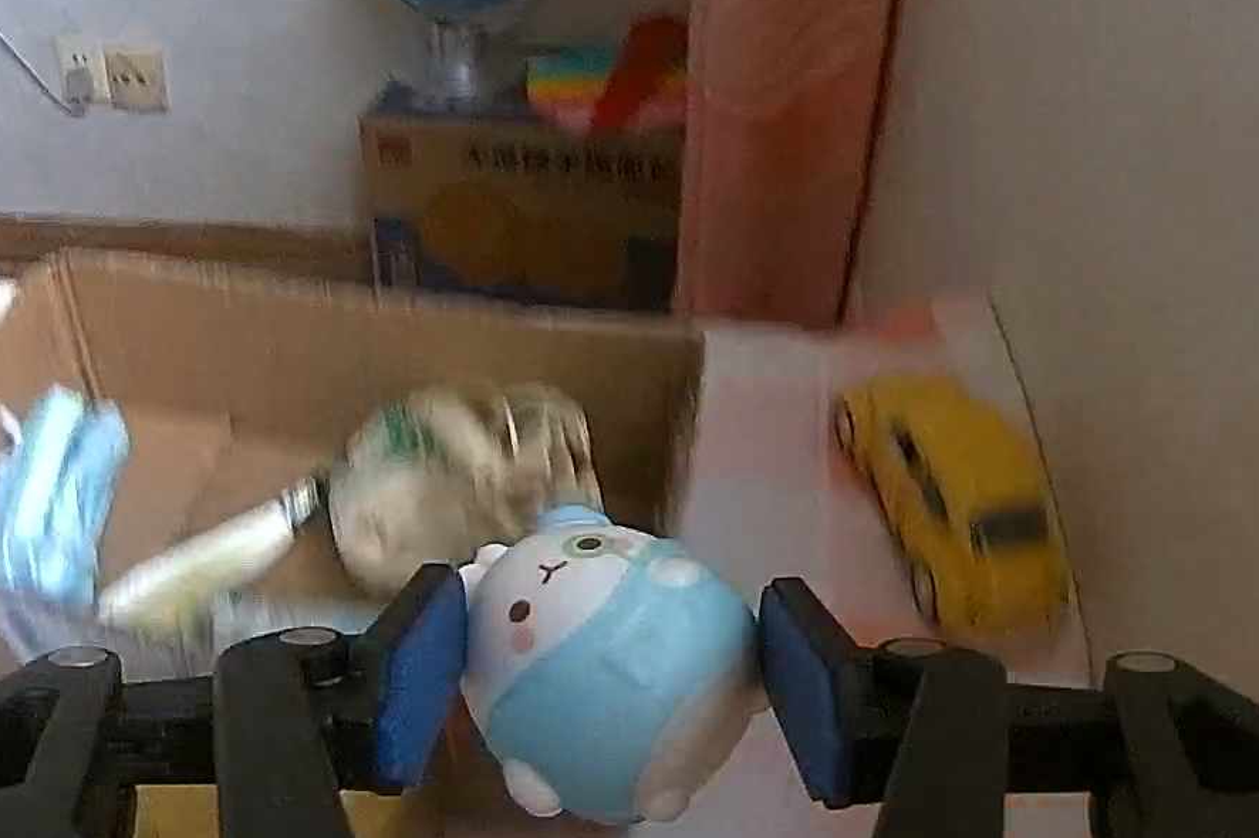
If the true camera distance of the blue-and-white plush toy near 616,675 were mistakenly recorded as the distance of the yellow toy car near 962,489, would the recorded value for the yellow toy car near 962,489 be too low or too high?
too low
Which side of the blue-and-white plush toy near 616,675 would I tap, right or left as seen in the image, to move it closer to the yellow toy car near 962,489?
left
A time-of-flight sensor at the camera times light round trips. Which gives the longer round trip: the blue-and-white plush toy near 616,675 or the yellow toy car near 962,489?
the yellow toy car
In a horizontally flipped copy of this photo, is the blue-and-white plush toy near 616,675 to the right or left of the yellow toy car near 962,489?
right
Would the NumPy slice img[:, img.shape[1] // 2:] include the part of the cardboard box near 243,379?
no
